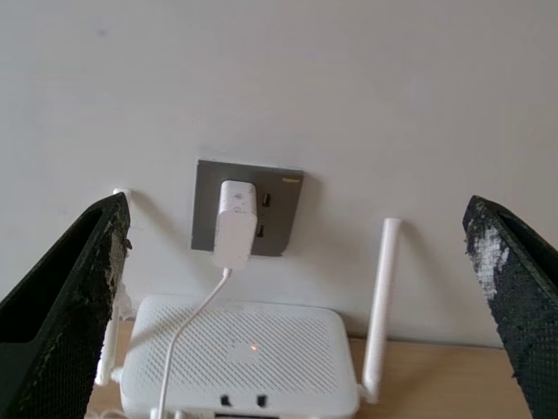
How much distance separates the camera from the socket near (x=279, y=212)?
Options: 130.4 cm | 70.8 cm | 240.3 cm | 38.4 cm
38.4 cm
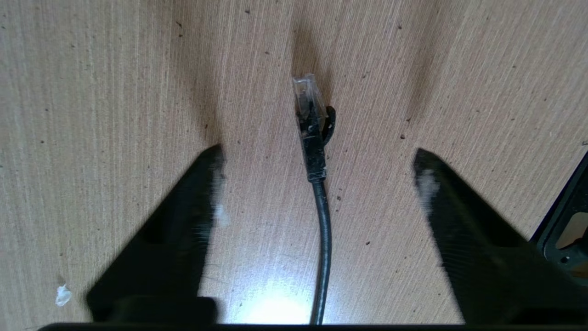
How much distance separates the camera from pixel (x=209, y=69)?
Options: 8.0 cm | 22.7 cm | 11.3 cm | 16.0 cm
11.3 cm
